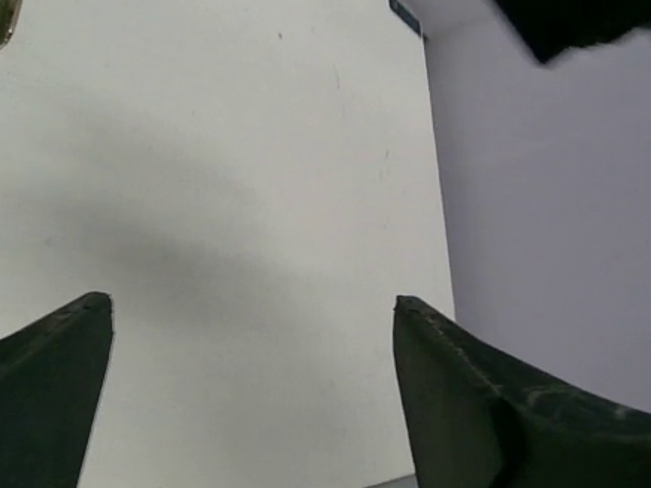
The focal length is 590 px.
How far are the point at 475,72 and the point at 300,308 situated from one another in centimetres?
60.8

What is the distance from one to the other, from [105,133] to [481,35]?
765mm

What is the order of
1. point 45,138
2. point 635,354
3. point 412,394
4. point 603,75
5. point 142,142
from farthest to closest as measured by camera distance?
point 603,75 > point 635,354 > point 142,142 > point 45,138 > point 412,394

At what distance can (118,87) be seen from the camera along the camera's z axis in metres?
0.441

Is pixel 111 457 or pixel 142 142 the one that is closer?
pixel 111 457

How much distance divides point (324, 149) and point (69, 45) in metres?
0.322

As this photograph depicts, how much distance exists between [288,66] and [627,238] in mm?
520

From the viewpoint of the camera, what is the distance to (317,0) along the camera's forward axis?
2.370 ft

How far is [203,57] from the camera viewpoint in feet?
1.735

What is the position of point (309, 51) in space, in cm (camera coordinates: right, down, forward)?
(-1.9, -22.6, 68.6)

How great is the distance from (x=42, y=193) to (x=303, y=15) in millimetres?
426

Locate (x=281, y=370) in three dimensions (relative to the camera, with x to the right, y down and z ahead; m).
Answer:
(-0.041, 0.117, 0.542)

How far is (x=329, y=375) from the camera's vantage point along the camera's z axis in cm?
60.2

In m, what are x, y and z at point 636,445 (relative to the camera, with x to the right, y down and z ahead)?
(0.027, 0.017, 0.053)

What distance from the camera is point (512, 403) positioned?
8.2 centimetres

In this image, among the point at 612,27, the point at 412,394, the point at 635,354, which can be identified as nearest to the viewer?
the point at 412,394

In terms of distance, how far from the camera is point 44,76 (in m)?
0.388

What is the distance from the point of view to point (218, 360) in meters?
0.478

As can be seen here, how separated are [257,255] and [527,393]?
1.523ft

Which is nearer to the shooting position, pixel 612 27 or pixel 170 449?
pixel 612 27

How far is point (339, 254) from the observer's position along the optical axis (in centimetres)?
65.7

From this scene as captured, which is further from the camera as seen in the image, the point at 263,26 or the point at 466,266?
the point at 466,266

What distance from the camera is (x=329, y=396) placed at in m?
0.596
